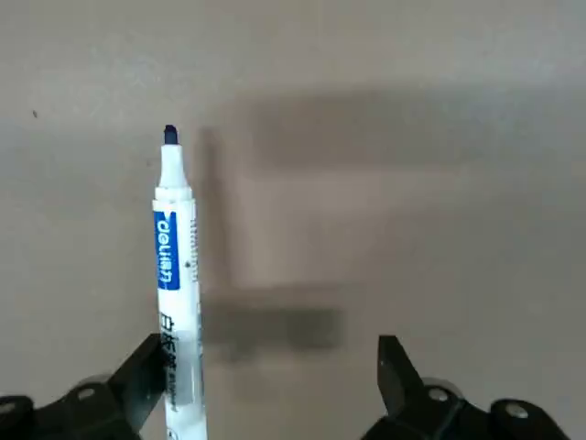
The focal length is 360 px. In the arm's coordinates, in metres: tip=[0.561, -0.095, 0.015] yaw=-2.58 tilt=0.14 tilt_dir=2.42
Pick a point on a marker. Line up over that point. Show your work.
Marker: at (177, 302)
Going straight down, the gripper lands at: (276, 321)
Gap right in the picture ≈ -0.031 m
Gap up in the picture ≈ 0.033 m
Picture right, in the arm's axes = (cos(yaw), sin(yaw)) = (cos(-2.58), sin(-2.58)) = (-0.846, -0.533)
Picture up, in the arm's axes = (-sin(yaw), cos(yaw)) = (0.533, -0.846)
Move = gap right * picture right + gap up * picture up = -0.031 * (-0.846, -0.533) + 0.033 * (0.533, -0.846) = (0.044, -0.011) m
New position = tip + move = (0.561, -0.095) + (0.044, -0.011) = (0.605, -0.106) m
Distance to move = sqrt(0.044^2 + (-0.011)^2) = 0.045 m
Lined up to begin with (within 0.02 m)? 0.045 >= 0.02, so no
